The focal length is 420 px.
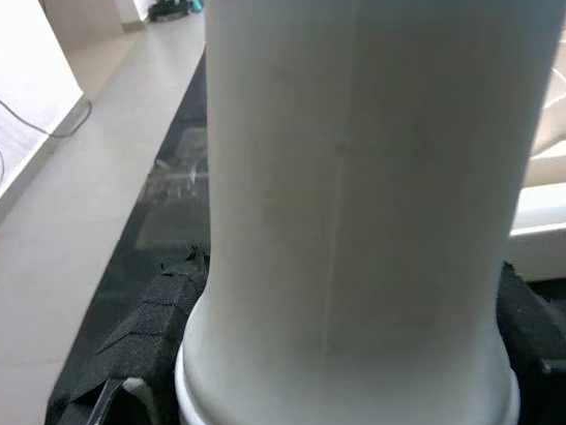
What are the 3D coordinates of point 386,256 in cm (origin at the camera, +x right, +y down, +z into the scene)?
(1.4, 0.6, 5.8)

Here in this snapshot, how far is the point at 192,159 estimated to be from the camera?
1.058 ft

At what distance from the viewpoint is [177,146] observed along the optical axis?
1.129 feet

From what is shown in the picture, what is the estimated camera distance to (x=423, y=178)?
0.06 m

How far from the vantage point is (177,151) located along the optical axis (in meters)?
0.34

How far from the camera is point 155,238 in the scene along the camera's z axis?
0.26 metres

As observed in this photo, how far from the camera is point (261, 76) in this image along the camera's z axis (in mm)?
57

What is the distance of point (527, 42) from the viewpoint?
55 millimetres

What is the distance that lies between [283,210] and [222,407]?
0.03 metres

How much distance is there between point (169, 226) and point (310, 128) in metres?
0.22

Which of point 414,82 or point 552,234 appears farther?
point 552,234

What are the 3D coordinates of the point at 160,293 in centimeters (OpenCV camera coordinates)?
(-2.2, 1.5, 7.7)

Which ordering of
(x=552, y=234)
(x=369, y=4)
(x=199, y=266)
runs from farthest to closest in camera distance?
(x=552, y=234) > (x=199, y=266) > (x=369, y=4)

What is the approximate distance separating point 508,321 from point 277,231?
42 mm

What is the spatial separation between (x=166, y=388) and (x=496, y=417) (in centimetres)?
4.8

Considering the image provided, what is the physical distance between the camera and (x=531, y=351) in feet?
0.20

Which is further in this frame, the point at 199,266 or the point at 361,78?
the point at 199,266

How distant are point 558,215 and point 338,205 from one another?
6.04 inches

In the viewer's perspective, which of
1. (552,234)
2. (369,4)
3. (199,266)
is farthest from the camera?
(552,234)

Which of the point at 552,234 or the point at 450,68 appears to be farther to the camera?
the point at 552,234

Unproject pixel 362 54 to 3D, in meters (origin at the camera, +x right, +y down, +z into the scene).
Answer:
(0.010, -0.020, 0.053)

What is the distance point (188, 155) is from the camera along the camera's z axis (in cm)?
33.0

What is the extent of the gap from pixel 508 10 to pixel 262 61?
0.104 feet
